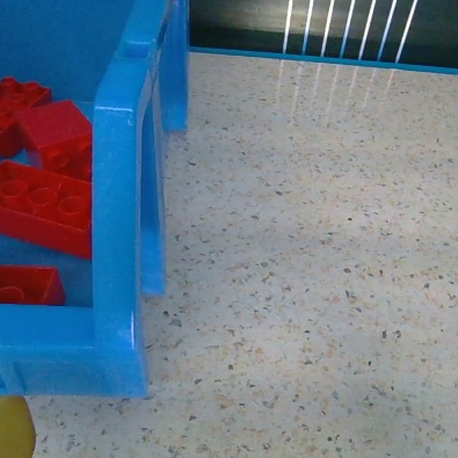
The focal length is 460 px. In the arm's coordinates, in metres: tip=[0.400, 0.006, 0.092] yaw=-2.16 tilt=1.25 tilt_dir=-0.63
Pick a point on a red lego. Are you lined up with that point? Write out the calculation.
Red lego: pixel (30, 204)
Where the gripper would land if lowered straight down: below the image
Offset right in the image: about -0.099 m
Offset up in the image: about 0.123 m
Image right, in the arm's axes = (cos(yaw), sin(yaw)) = (cos(-2.16), sin(-2.16)) = (-0.556, -0.831)
Image up, in the arm's axes = (-sin(yaw), cos(yaw)) = (0.831, -0.556)
Move = offset right * image right + offset up * image up = -0.099 * (-0.556, -0.831) + 0.123 * (0.831, -0.556) = (0.157, 0.014) m
New position = tip + move = (0.400, 0.006) + (0.157, 0.014) = (0.557, 0.020) m
Distance to move = sqrt(0.157^2 + 0.014^2) = 0.158 m
Lined up (within 0.02 m)? 0.158 >= 0.02, so no
